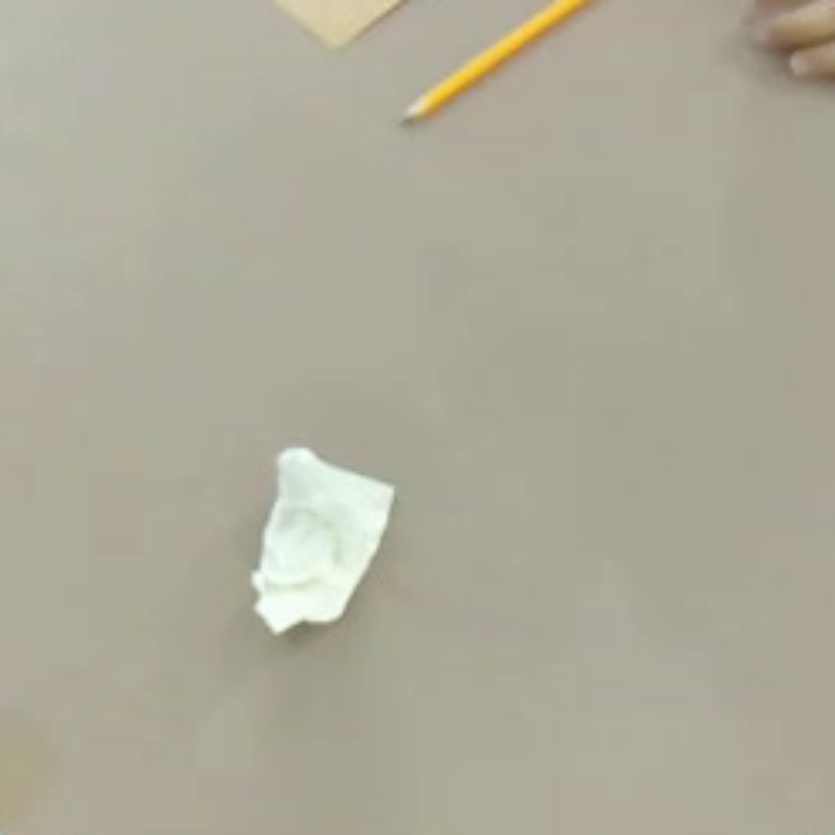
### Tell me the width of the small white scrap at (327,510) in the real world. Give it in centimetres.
4.5 centimetres

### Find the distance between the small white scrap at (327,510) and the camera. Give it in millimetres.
496 millimetres

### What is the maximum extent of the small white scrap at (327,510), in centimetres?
6.4 centimetres

